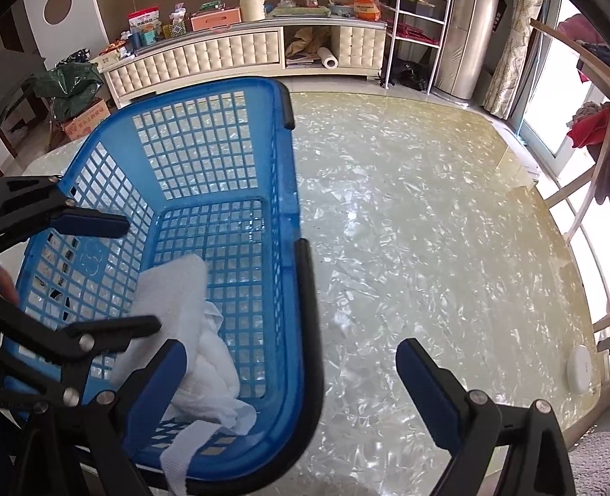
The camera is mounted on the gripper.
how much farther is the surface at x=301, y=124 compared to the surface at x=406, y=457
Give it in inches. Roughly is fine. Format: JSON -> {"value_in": 8}
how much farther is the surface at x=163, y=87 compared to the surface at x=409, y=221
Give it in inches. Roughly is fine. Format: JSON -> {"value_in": 38}
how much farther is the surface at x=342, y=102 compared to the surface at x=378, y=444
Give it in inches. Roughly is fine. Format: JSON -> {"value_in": 10}
